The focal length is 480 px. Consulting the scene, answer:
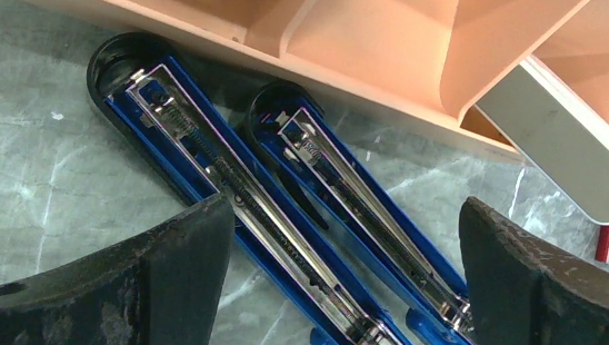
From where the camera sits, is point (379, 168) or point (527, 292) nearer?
point (527, 292)

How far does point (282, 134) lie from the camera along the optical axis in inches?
6.88

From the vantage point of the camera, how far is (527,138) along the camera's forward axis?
192mm

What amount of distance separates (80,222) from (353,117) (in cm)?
11.0

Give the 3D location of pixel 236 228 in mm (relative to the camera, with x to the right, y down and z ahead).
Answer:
(-24, 20, 175)

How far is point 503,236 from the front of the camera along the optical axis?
0.339ft

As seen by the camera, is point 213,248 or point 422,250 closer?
point 213,248

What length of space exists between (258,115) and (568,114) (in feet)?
0.403

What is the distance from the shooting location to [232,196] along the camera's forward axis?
6.66 inches

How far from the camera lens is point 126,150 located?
0.168m

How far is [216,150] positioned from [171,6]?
0.048 m

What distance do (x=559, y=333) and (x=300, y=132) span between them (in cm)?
12.2

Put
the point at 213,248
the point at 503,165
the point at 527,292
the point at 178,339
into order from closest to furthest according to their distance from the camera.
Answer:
the point at 527,292 < the point at 178,339 < the point at 213,248 < the point at 503,165

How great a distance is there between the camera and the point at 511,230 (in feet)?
0.349

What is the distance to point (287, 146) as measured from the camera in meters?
0.178

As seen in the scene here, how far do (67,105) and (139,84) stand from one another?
2.5cm

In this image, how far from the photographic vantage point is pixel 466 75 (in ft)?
0.598

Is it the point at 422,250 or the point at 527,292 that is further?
the point at 422,250

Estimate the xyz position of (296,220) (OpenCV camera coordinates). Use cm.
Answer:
(-0.3, 1.8, 18.0)

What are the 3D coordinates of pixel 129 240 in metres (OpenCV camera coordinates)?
(-0.037, 0.015, 0.109)

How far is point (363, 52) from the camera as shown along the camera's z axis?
0.576 feet

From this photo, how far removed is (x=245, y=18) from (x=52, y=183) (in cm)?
8.1

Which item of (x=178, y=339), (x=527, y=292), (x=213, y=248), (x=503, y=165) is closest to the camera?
(x=527, y=292)
